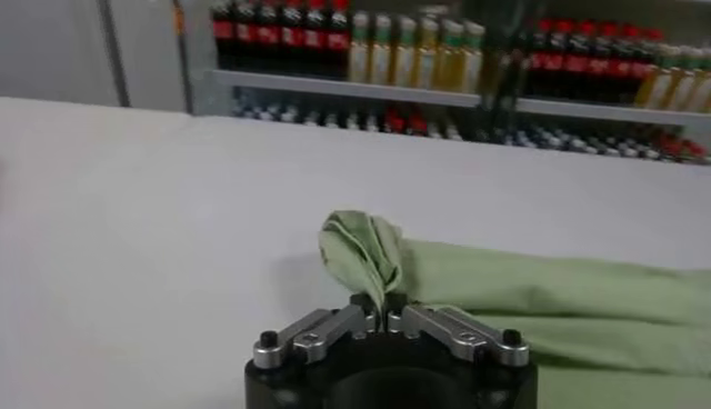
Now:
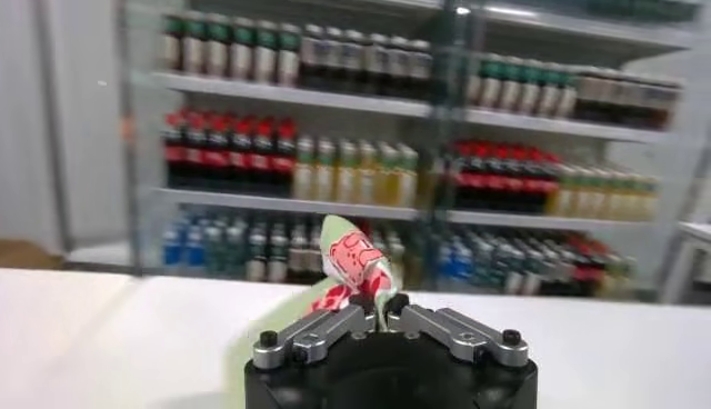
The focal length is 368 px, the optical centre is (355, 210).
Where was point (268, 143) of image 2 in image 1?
[320, 17]
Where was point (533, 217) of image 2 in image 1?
[618, 108]
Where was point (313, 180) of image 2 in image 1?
[369, 61]
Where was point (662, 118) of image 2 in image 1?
out of view
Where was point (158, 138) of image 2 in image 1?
[207, 12]
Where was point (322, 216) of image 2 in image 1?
[376, 107]
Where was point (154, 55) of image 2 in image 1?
out of view
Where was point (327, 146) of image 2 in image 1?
[384, 20]
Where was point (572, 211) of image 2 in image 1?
[668, 102]
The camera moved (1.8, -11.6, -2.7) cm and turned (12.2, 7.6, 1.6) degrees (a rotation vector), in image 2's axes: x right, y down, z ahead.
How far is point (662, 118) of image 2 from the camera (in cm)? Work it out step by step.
In image 1: out of view, so can't triangulate
Depth by eye ≈ 139.7 cm
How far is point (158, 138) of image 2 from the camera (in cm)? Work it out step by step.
In image 1: (207, 12)
Lens distortion: small
With the camera's turn undone = (207, 12) rotated by (-12.2, -7.6, -1.6) degrees = (158, 100)
Shift in y = 100 − 138 = -38 px
Pixels from centre = 100 − 210 = -110 px
Depth = (focal length × move down − pixels from centre × move ahead) / shift = (368 × (-11.6) − (-110) × (-2.7)) / (-38) = (-4268.8 − 297) / (-38) = -4565.8 / (-38) = 120.2 cm
